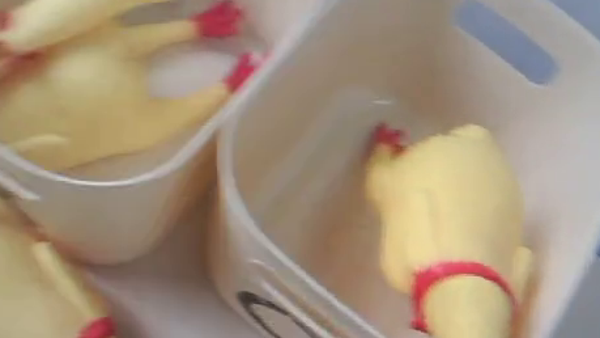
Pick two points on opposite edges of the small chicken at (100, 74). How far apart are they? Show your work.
Physical size ≈ 7.3 cm
Endpoints: (88, 31), (122, 154)
Size in pixels = √((122 - 88)² + (154 - 31)²) = 128 px
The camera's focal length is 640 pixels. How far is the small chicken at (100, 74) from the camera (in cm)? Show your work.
Depth = focal length × physical size / size in pixels = 640 × 7.3 / 128 = 36.5 cm
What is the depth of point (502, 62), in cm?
43.5
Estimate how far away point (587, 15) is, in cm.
51.0
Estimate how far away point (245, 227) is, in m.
0.30
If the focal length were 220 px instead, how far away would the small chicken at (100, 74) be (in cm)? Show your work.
Depth = focal length × physical size / size in pixels = 220 × 7.3 / 128 = 12.5 cm
